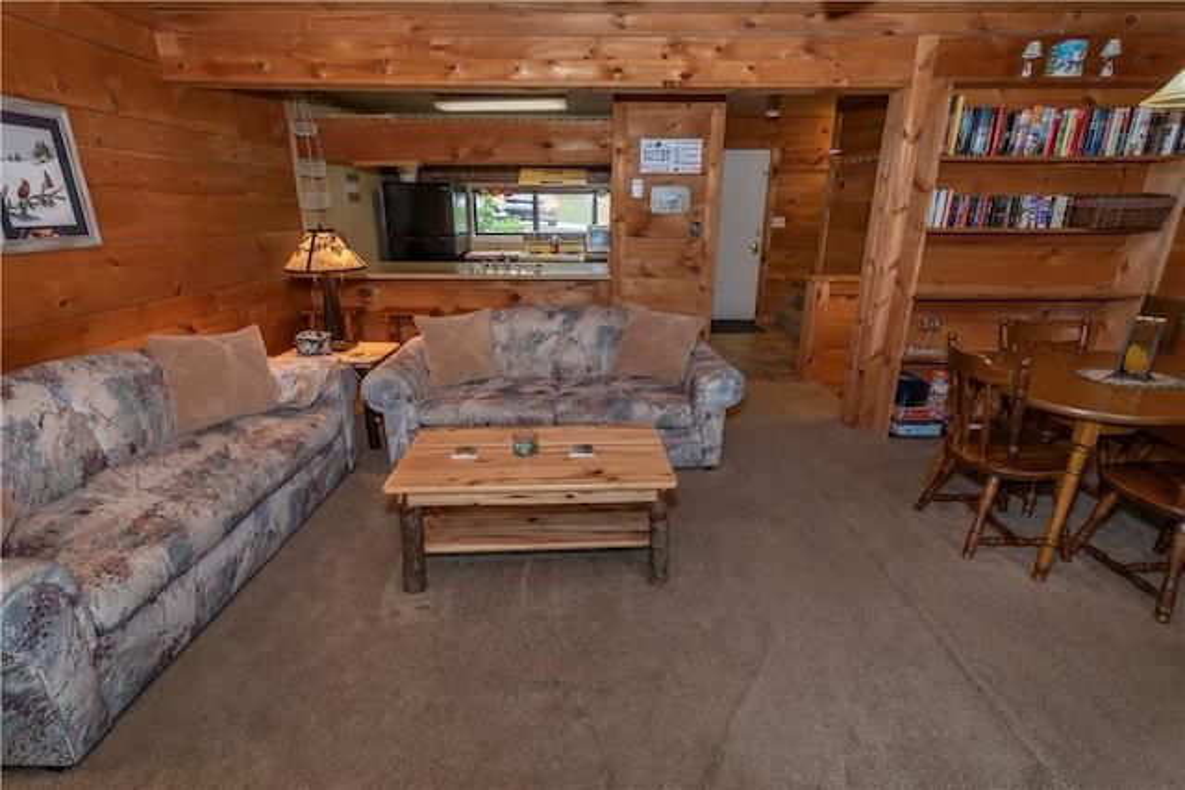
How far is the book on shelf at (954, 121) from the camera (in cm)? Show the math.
Opposite edges: (959, 93), (950, 155)
Actual span: about 33.4 cm
Span in pixels = sqrt((959 - 950)^2 + (155 - 93)^2) = 63 px
Focal length: about 580 px
Distance = focal length * actual span / span in pixels = 580 * 33.4 / 63 = 307.5 cm
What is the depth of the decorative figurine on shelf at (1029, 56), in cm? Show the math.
Opposite edges: (1039, 40), (1020, 77)
Actual span: about 21.9 cm
Span in pixels = sqrt((1039 - 1020)^2 + (77 - 40)^2) = 42 px
Distance = focal length * actual span / span in pixels = 580 * 21.9 / 42 = 302.4 cm
